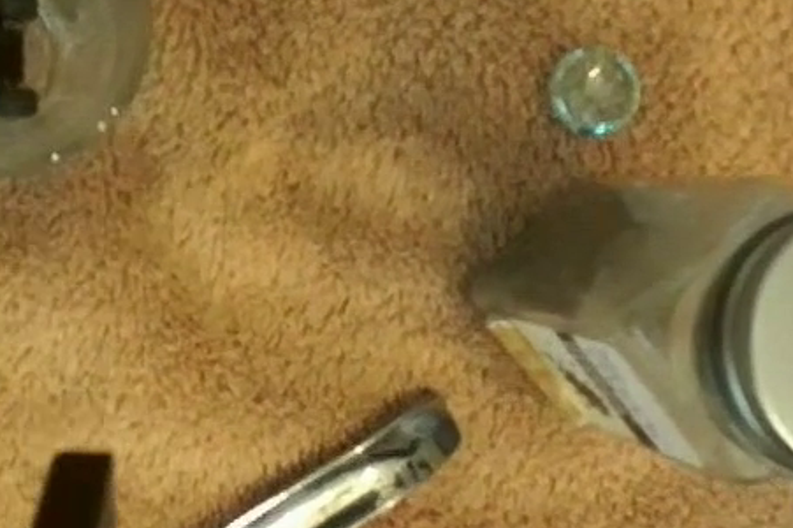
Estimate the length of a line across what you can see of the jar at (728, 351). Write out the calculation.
Actual span ≈ 5.2 cm
Endpoints: (725, 182), (731, 480)
Apparent span = √((731 − 725)² + (480 − 182)²) = 298 px
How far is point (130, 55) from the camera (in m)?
0.218
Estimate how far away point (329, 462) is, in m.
0.291
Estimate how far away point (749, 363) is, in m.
0.195
